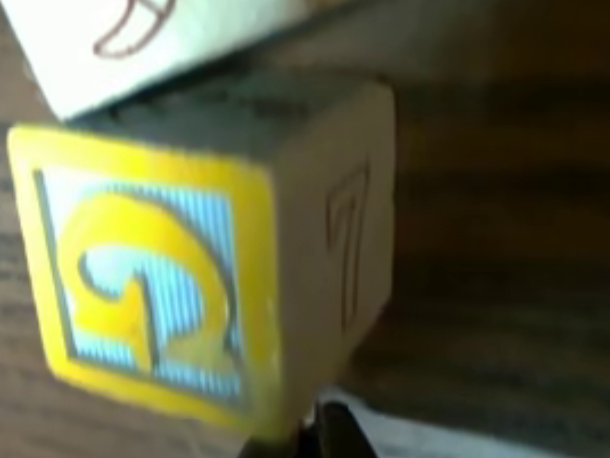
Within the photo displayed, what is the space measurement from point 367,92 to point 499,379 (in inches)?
1.60

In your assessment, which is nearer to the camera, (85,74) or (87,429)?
(85,74)

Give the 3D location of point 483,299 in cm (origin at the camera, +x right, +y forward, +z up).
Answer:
(2.2, 9.1, -0.8)

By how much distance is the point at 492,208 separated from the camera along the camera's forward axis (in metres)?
0.09

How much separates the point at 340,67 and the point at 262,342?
0.04 metres

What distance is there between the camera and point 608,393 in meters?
0.09

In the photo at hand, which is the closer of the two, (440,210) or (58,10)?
(58,10)

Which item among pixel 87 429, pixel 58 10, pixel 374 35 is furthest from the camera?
pixel 87 429

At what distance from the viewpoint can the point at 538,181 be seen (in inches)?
3.22

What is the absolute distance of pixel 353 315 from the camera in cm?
8.5

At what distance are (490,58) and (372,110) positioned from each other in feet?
0.05

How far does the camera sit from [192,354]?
0.07 metres

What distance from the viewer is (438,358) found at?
0.319ft

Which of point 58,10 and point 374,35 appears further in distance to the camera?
point 374,35

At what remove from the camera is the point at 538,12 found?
74mm

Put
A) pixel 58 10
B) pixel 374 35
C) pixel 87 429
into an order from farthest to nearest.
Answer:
1. pixel 87 429
2. pixel 374 35
3. pixel 58 10

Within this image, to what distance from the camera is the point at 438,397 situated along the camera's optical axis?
0.10 meters

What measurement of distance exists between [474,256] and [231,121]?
0.04 metres

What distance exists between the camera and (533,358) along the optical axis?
91 mm

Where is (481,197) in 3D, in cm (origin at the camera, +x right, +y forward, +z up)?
(2.1, 8.6, 0.4)

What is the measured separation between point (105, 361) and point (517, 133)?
51mm

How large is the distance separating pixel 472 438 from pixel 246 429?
1.50 inches

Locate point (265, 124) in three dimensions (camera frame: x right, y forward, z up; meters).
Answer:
(-0.004, 0.071, 0.010)
